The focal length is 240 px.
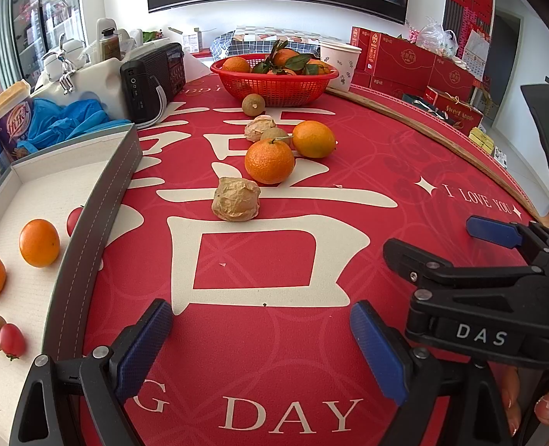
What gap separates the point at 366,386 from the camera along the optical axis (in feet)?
0.293

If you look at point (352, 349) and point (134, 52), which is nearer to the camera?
point (352, 349)

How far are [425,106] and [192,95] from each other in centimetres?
118.4

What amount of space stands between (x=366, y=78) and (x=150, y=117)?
131.7cm

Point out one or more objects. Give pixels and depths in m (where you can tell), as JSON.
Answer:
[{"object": "tray", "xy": [7, 222]}, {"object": "crinkled papery husk", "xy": [236, 199], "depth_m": 0.135}]

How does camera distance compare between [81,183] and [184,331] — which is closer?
[184,331]

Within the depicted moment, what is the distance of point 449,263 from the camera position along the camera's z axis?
9.6 cm

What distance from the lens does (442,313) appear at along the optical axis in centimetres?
6.8

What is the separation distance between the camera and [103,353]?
0.058 meters

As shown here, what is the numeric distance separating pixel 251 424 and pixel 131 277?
10.4cm

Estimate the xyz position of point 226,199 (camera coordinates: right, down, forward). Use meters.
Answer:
(-0.028, -0.014, 0.136)

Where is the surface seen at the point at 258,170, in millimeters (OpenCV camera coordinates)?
(-11, -36, 160)

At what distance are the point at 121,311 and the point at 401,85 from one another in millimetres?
1560

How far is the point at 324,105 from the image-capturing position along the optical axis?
29.5cm

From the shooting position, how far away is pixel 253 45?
44.81 inches

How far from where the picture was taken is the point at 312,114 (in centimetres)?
26.8

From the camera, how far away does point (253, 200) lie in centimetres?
14.2

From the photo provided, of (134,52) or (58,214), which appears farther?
(134,52)
